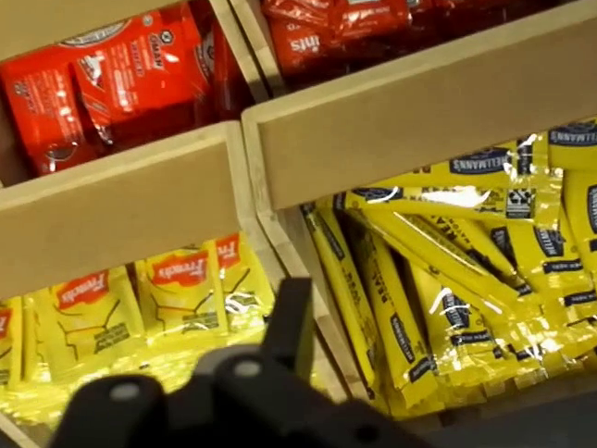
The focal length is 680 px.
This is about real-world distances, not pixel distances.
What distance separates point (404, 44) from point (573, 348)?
183 mm

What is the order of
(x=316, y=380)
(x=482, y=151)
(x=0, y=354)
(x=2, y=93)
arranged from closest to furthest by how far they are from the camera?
(x=482, y=151)
(x=0, y=354)
(x=316, y=380)
(x=2, y=93)

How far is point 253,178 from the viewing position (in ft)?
0.899

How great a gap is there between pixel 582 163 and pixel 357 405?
20.5 centimetres

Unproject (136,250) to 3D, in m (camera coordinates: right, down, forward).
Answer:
(-0.065, 0.011, 0.284)

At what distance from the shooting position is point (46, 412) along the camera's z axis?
0.344 m

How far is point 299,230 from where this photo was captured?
0.293 meters

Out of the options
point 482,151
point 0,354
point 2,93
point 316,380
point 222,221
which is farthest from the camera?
point 2,93

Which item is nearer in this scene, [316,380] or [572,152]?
[572,152]

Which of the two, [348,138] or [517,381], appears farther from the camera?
[517,381]

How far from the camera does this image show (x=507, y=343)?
1.104ft

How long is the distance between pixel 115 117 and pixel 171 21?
60 millimetres

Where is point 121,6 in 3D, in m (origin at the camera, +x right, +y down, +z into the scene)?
(-0.085, -0.106, 0.345)

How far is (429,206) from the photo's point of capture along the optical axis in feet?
0.960

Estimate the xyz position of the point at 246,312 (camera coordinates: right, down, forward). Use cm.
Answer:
(-2.2, 3.8, 29.3)

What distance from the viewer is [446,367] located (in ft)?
1.092

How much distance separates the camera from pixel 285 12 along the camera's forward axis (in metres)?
0.359

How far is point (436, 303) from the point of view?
1.063 feet

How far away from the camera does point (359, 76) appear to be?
27.7 centimetres

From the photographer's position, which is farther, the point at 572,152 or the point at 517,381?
the point at 517,381

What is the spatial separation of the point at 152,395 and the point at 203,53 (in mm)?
287

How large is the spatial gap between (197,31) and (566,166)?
0.205 meters

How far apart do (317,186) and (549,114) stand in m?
0.092
